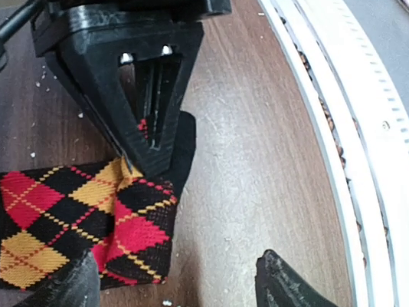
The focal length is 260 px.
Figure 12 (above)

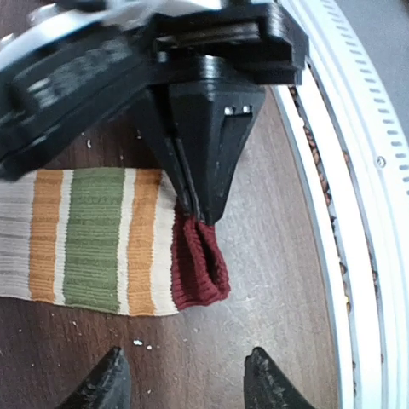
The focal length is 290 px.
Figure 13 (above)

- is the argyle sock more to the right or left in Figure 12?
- left
